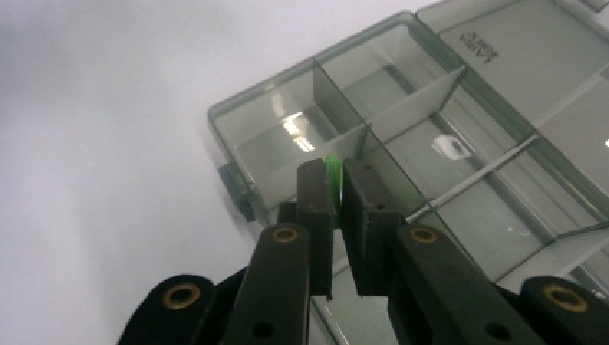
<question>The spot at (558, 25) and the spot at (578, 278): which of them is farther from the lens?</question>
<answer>The spot at (558, 25)</answer>
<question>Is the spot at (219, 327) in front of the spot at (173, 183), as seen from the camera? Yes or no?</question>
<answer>Yes</answer>
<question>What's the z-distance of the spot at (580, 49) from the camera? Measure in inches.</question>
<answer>~8.2 inches</answer>
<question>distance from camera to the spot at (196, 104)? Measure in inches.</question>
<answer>~8.2 inches</answer>
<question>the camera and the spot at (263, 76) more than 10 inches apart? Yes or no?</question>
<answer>No</answer>
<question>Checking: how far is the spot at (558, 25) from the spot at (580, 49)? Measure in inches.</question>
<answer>~0.9 inches</answer>
